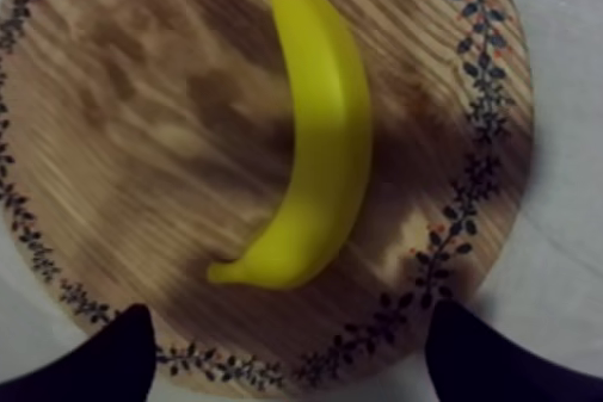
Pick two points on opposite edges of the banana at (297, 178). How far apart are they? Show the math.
Actual span ~ 13.1 cm
Edges: (274, 288), (335, 8)
Apparent span = sqrt((335 - 274)**2 + (288 - 8)**2) = 287 px
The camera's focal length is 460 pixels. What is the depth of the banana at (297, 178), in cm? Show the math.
Depth = focal length * actual span / apparent span = 460 * 13.1 / 287 = 21.0 cm
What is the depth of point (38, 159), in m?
0.260
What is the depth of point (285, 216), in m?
0.199
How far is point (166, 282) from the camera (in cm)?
25.9
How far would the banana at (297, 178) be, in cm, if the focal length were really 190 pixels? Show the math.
Depth = focal length * actual span / apparent span = 190 * 13.1 / 287 = 8.7 cm
